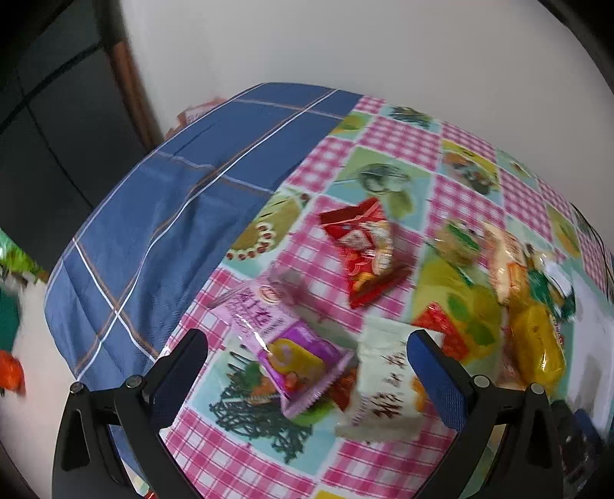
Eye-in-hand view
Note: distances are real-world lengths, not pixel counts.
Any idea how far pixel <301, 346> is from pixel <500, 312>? ~208 mm
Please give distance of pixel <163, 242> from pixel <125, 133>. About 1110 mm apart.
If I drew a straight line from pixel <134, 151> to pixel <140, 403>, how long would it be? My estimate is 1332 mm.
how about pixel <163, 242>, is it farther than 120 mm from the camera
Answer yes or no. yes
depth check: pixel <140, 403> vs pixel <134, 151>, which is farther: Pixel <134, 151> is further away.
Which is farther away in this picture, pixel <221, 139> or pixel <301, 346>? Pixel <221, 139>, by depth.
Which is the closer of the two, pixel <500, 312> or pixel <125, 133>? Pixel <500, 312> is in front.
